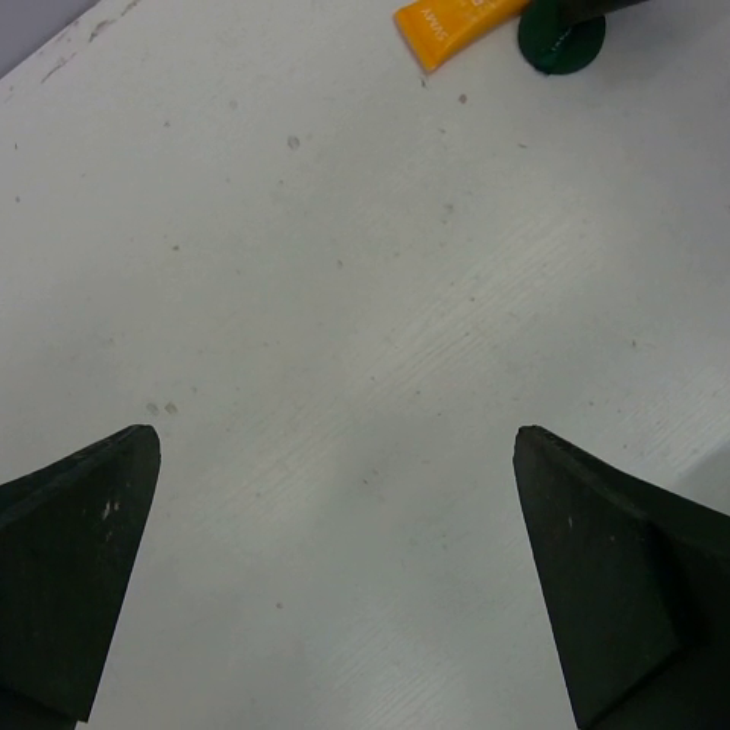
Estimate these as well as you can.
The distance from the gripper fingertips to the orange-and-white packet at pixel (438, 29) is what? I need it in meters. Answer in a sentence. The orange-and-white packet at pixel (438, 29) sits 0.312 m from the gripper's fingertips.
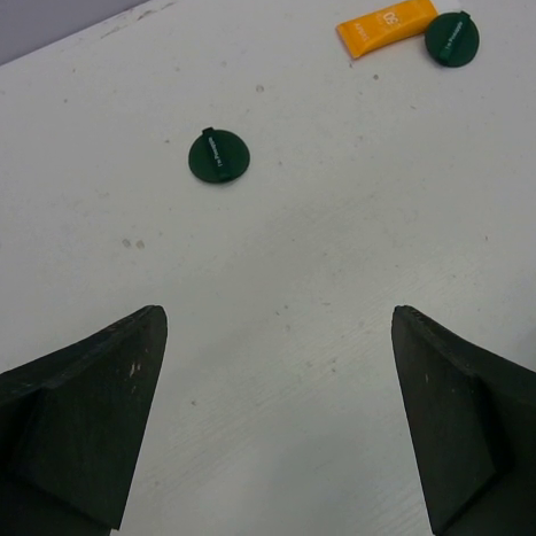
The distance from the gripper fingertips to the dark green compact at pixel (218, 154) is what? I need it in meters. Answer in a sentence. The dark green compact at pixel (218, 154) sits 0.257 m from the gripper's fingertips.
